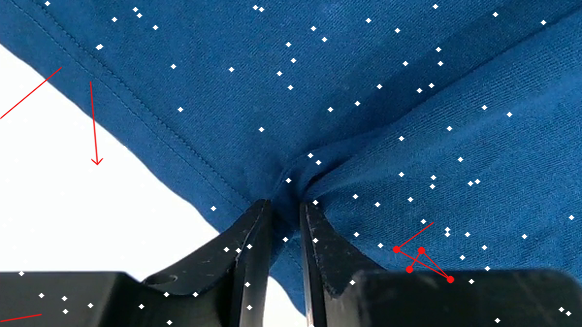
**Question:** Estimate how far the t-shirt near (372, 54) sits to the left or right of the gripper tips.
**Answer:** 0.029 metres right

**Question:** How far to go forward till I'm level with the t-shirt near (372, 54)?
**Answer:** 0.018 metres

